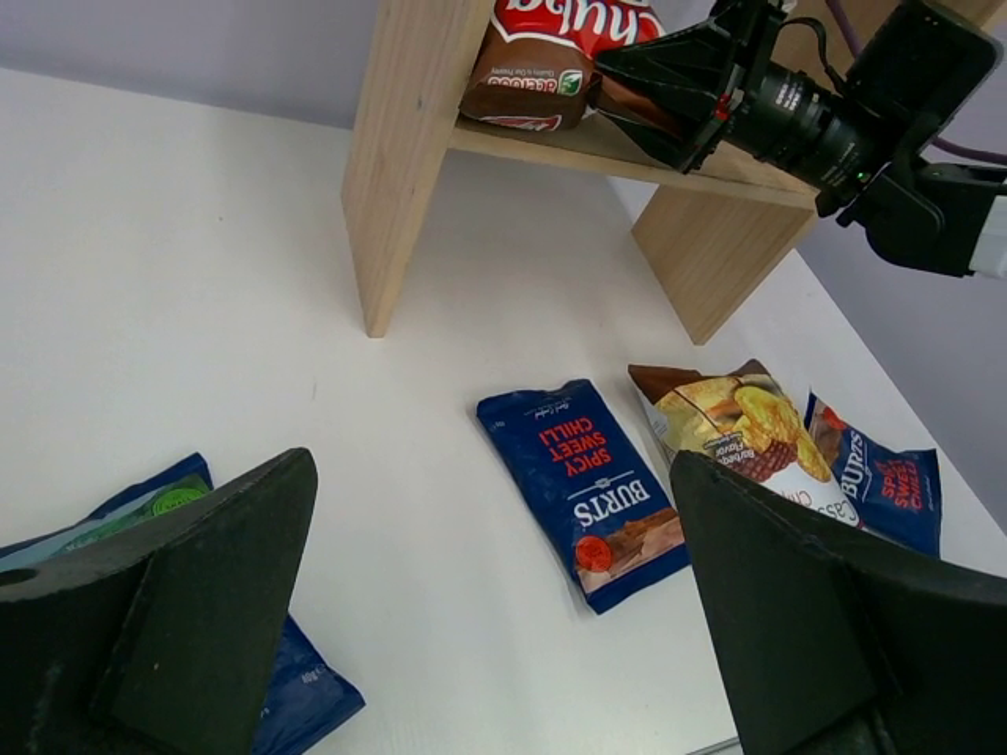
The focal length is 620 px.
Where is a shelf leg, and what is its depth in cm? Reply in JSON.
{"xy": [711, 247], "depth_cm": 69.6}
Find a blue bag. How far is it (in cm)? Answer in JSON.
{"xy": [603, 510], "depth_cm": 49.6}
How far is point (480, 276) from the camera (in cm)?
65.6
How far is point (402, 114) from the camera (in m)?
0.456
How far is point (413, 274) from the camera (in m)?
0.620
